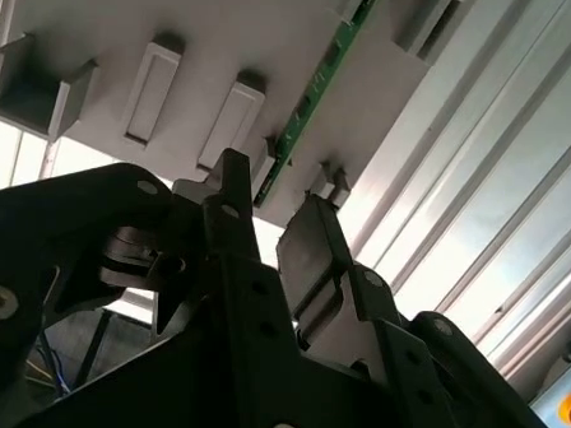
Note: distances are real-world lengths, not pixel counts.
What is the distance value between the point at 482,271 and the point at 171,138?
0.727ft

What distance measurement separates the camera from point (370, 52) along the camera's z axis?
0.266 meters

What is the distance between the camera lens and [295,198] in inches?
12.06

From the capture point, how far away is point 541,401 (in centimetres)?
36.0

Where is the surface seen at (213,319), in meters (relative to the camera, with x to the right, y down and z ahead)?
(-0.013, 0.018, 0.088)

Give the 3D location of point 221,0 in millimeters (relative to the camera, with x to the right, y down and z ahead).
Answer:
(-32, -106, 250)

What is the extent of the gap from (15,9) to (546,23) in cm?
27.1

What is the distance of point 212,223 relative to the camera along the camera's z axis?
0.369 feet

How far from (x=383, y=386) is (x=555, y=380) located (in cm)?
32.9

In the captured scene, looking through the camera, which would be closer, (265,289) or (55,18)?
(265,289)

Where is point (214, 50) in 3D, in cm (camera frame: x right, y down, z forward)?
(-3.7, -8.5, 26.1)

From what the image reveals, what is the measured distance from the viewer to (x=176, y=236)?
0.116 meters

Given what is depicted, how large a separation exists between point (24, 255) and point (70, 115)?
19.8cm

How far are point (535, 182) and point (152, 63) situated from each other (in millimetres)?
233

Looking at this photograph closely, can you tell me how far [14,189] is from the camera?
0.088 m

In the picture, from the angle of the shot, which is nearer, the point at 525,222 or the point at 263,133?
the point at 263,133

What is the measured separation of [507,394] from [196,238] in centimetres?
7.5

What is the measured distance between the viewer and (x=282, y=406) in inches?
2.76

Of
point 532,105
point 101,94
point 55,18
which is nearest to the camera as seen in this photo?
point 55,18

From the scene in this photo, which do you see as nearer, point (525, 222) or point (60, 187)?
point (60, 187)

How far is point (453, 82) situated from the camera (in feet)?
0.931

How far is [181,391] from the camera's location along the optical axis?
0.239ft

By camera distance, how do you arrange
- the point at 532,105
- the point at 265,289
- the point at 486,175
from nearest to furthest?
the point at 265,289, the point at 532,105, the point at 486,175
